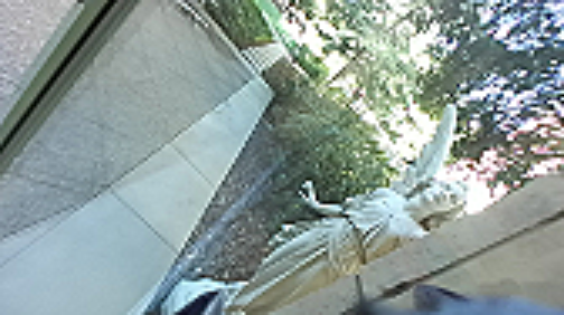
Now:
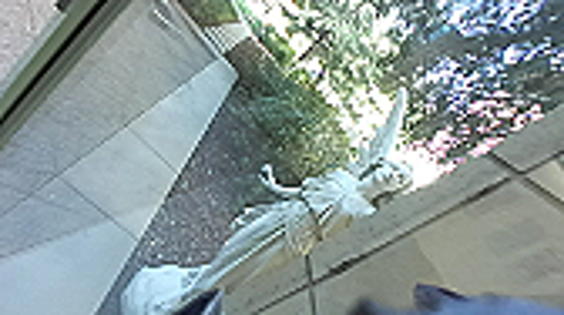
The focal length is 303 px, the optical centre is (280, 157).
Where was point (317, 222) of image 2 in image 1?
[360, 242]
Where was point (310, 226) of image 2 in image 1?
[354, 246]
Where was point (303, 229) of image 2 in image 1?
[347, 249]
